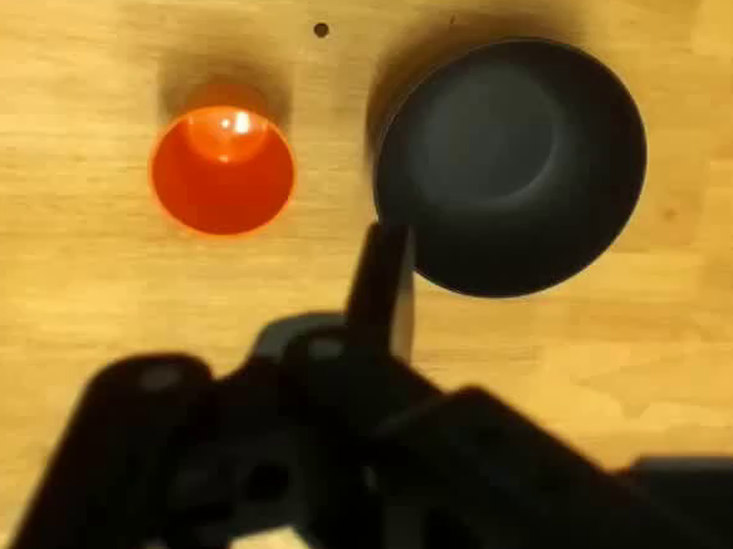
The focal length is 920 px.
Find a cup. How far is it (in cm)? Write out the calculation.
Pixel: (221, 187)
Edge pixels: (167, 124), (290, 199)
Apparent size = √((290 − 167)² + (199 − 124)²) = 144 px
Actual size ≈ 8.6 cm
Distance from the camera = focal length × actual size / apparent size = 920 × 8.6 / 144 = 54.9 cm
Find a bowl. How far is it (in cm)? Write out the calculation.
Pixel: (522, 167)
Edge pixels: (442, 65), (583, 269)
Apparent size = √((583 − 442)² + (269 − 65)²) = 248 px
Actual size ≈ 16.6 cm
Distance from the camera = focal length × actual size / apparent size = 920 × 16.6 / 248 = 61.6 cm
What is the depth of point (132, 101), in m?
0.55
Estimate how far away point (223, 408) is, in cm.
11.0
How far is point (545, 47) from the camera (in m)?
0.54
